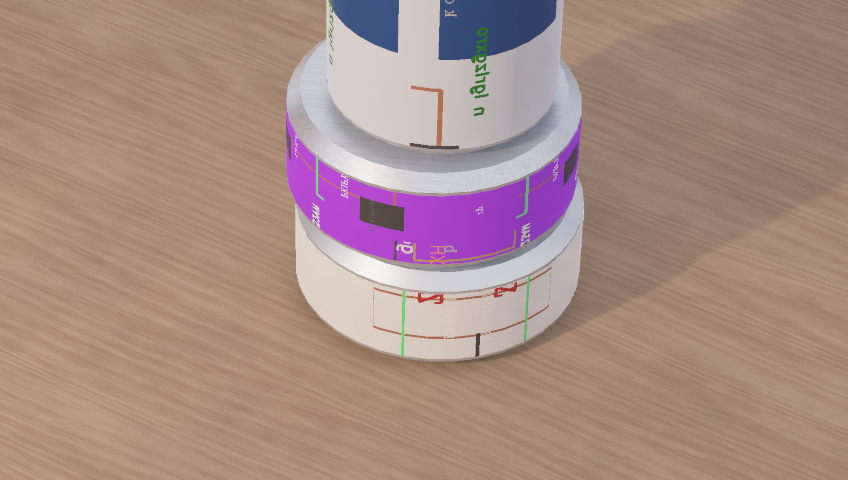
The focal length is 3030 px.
### What distance is pixel (400, 86) from the camera at?
A: 39 cm
B: 83 cm
C: 174 cm
B

### Which is closer to the camera if you compare pixel (636, 19) and pixel (349, 93)?
A: pixel (636, 19)
B: pixel (349, 93)
B

### closer to camera: pixel (220, 167) or pixel (508, 27)?
A: pixel (220, 167)
B: pixel (508, 27)
B

